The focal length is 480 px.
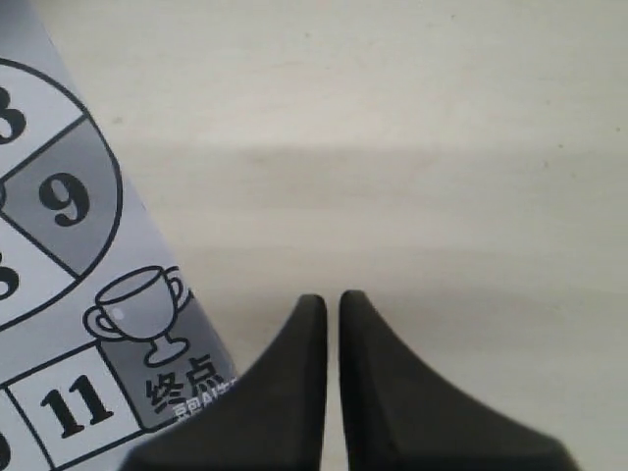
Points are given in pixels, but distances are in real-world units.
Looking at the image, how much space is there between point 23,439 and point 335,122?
0.656ft

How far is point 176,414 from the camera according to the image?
22.1 centimetres

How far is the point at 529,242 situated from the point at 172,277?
15.9cm

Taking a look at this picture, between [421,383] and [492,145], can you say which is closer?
[421,383]

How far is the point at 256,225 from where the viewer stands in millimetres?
211

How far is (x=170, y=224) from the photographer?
8.28 inches

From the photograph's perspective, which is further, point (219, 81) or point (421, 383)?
point (219, 81)

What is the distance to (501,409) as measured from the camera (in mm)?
226

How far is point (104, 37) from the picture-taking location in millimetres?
200

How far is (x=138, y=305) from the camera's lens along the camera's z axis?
214mm

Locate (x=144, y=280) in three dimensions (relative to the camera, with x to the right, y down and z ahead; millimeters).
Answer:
(-74, 28, 213)

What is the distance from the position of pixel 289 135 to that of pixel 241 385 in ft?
0.476

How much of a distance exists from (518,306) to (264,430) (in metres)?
0.188

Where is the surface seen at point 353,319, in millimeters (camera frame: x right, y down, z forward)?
(8, 21, 99)

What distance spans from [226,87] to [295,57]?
0.032m

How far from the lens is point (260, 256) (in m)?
0.213

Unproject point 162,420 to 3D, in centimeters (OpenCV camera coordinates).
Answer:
(-6.8, 9.3, 22.1)

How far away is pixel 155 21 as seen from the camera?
0.200m

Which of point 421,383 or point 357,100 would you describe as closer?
point 421,383

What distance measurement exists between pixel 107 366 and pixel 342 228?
0.399ft

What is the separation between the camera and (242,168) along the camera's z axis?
0.683 ft
